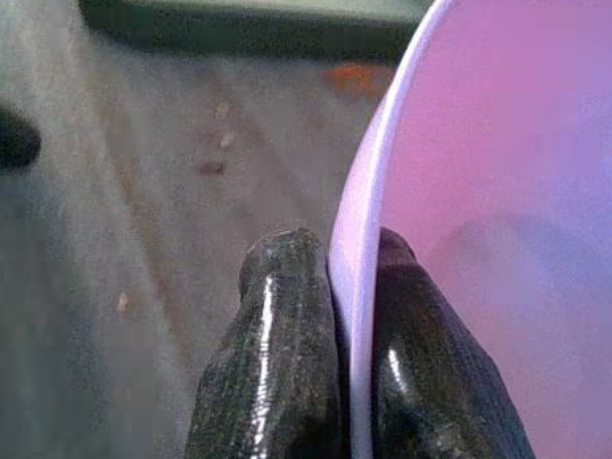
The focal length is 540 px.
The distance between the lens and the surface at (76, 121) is twenty centimetres.
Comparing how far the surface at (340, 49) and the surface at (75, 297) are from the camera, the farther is the surface at (340, 49).
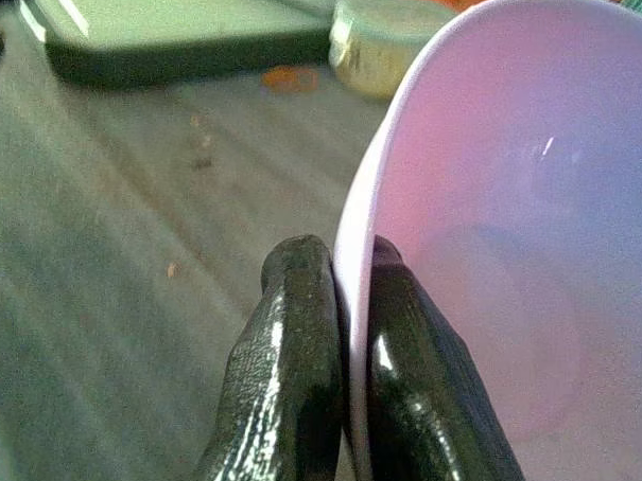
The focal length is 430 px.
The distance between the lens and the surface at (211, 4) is twenty-eight centimetres.
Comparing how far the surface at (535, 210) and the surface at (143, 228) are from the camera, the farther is the surface at (143, 228).
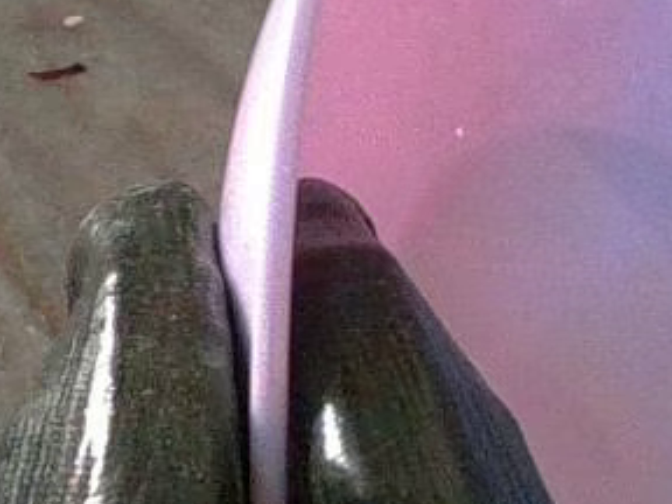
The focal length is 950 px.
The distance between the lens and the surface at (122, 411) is six centimetres.
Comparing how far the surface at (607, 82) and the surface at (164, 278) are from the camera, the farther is the surface at (607, 82).
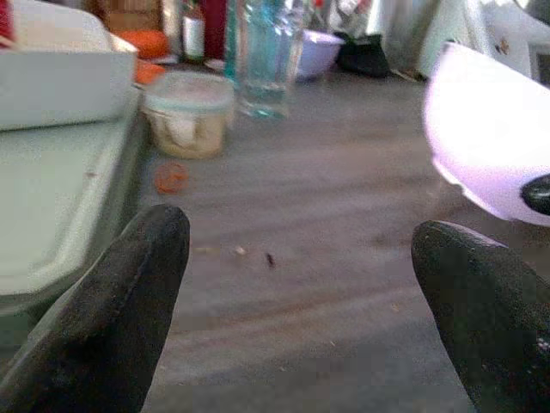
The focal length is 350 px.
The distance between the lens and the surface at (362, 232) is twenty-one centimetres.
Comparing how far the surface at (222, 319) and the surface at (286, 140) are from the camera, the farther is the surface at (286, 140).
